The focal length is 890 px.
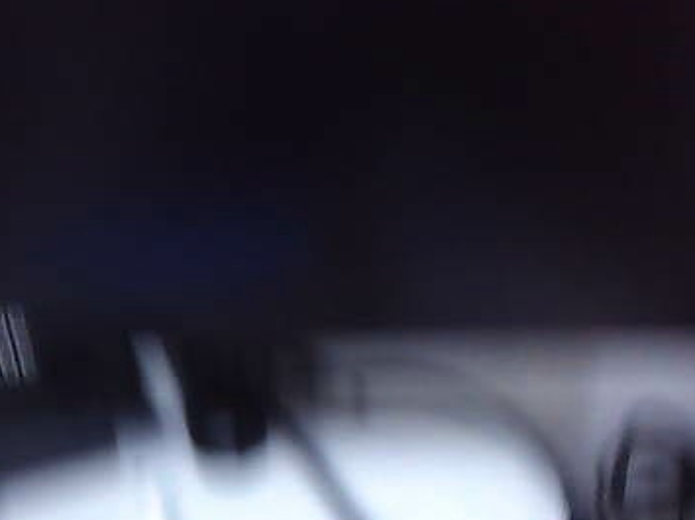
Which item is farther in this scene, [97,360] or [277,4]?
[97,360]

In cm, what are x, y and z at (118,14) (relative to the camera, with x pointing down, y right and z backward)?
(-7.7, -7.2, -28.5)

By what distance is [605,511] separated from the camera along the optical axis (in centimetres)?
37.9

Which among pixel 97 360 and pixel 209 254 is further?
pixel 97 360

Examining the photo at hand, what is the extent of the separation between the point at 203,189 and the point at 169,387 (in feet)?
0.43

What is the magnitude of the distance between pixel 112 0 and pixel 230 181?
68mm

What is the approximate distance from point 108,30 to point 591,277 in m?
0.18

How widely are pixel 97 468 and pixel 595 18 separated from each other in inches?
11.25

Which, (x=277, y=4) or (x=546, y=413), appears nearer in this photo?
(x=277, y=4)

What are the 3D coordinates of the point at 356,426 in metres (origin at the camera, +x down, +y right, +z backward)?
(0.082, 0.004, -0.433)

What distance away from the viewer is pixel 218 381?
42.4 cm

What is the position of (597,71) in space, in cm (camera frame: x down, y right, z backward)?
(-5.8, 7.7, -28.8)

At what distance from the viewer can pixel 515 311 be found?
0.32 metres

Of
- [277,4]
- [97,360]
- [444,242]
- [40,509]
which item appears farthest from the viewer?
[97,360]

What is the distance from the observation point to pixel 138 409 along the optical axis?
1.364ft

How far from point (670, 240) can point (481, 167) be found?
0.07 m

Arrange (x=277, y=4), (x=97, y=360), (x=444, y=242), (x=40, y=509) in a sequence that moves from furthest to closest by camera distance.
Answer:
(x=97, y=360), (x=40, y=509), (x=444, y=242), (x=277, y=4)

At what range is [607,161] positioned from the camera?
0.984 feet

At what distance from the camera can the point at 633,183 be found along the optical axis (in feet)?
0.99

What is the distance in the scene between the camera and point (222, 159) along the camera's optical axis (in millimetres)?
304

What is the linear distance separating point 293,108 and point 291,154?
0.01 meters

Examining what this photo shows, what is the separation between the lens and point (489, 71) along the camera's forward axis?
289 mm

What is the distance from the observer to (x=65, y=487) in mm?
396
